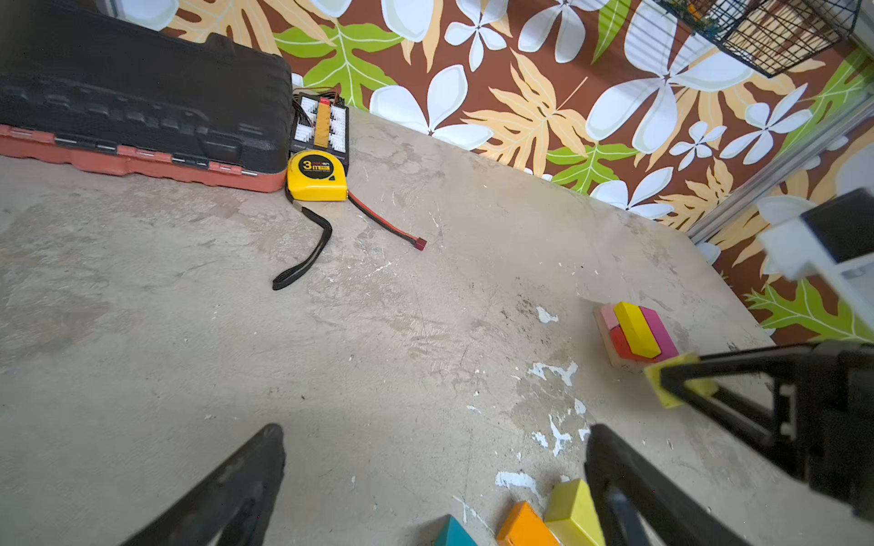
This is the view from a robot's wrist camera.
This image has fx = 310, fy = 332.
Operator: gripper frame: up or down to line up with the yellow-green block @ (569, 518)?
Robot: Down.
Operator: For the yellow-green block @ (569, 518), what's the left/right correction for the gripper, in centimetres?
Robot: 9 cm to the right.
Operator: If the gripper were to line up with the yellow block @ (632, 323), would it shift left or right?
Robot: Right.
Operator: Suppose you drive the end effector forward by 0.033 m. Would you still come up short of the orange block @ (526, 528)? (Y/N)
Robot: Y.
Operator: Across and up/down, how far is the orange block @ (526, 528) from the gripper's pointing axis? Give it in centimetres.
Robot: 6 cm to the right and 15 cm down.
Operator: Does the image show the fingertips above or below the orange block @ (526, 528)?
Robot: Above.
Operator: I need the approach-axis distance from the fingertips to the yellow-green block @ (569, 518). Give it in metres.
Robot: 0.05 m.
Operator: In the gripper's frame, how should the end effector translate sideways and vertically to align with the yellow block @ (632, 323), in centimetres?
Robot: 23 cm to the right and 12 cm down.
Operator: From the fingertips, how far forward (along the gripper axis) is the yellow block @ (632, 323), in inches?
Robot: 9 in.
